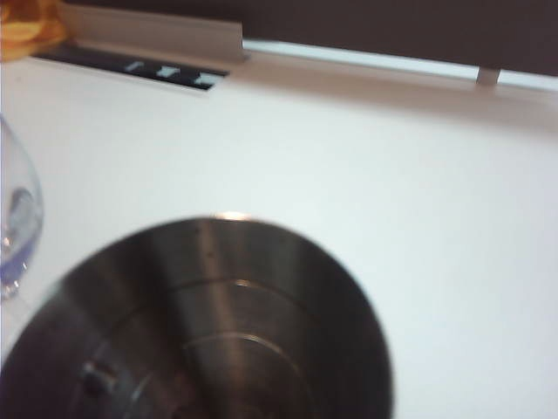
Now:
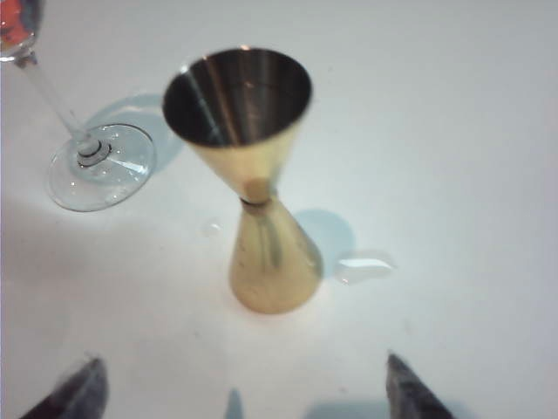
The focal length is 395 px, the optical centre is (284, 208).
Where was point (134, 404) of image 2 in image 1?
out of view
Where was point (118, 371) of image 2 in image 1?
out of view
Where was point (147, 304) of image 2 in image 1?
out of view
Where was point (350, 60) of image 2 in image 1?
[360, 262]
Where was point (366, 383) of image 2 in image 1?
out of view
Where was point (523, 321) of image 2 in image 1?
out of view
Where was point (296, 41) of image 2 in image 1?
[304, 234]
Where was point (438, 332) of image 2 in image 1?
out of view
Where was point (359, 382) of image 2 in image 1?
out of view
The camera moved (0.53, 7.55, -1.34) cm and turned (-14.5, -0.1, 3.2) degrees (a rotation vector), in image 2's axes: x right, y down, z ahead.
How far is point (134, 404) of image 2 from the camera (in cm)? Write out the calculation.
Same point in image 1: out of view, so can't triangulate
Depth by eye ≈ 18.7 cm
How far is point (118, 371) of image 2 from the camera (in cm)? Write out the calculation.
Same point in image 1: out of view, so can't triangulate
Depth by eye ≈ 19.6 cm
